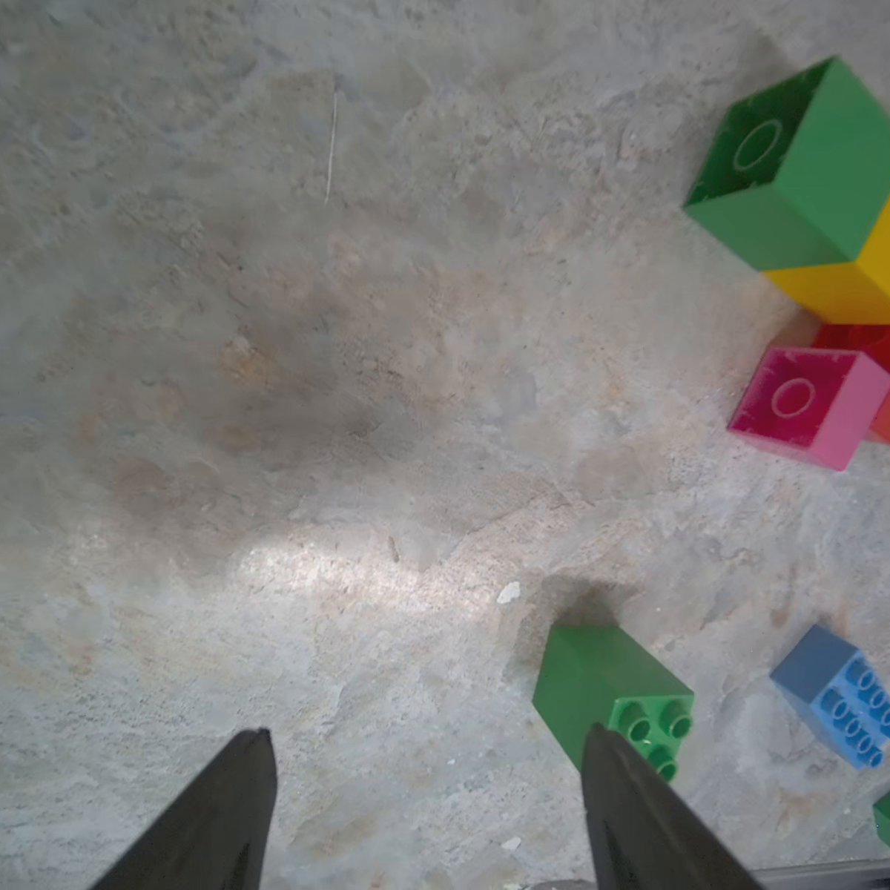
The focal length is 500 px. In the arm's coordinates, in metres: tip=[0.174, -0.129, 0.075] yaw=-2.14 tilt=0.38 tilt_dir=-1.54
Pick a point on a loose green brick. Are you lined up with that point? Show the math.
Loose green brick: pixel (601, 687)
Spot straight below the gripper: (366, 590)
Offset right in the picture ~ 0.067 m
Offset up in the picture ~ -0.028 m
Picture right, in the arm's axes = (cos(yaw), sin(yaw)) = (cos(-2.14), sin(-2.14)) = (-0.539, -0.842)
Picture up, in the arm's axes = (-sin(yaw), cos(yaw)) = (0.842, -0.539)
Move = offset right * picture right + offset up * picture up = 0.067 * (-0.539, -0.842) + (-0.028) * (0.842, -0.539) = (-0.060, -0.041) m
New position = tip + move = (0.174, -0.129) + (-0.060, -0.041) = (0.114, -0.170) m
Distance to move = sqrt((-0.060)**2 + (-0.041)**2) = 0.073 m
Lined up (within 0.02 m)? 0.073 >= 0.02, so no
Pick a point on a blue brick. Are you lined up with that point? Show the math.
Blue brick: pixel (840, 694)
Spot straight below the gripper: (366, 590)
Offset right in the picture ~ 0.191 m
Offset up in the picture ~ -0.064 m
Picture right, in the arm's axes = (cos(yaw), sin(yaw)) = (cos(-2.14), sin(-2.14)) = (-0.539, -0.842)
Picture up, in the arm's axes = (-sin(yaw), cos(yaw)) = (0.842, -0.539)
Move = offset right * picture right + offset up * picture up = 0.191 * (-0.539, -0.842) + (-0.064) * (0.842, -0.539) = (-0.157, -0.126) m
New position = tip + move = (0.174, -0.129) + (-0.157, -0.126) = (0.017, -0.255) m
Distance to move = sqrt((-0.157)**2 + (-0.126)**2) = 0.201 m
Lined up (within 0.02 m)? 0.201 >= 0.02, so no
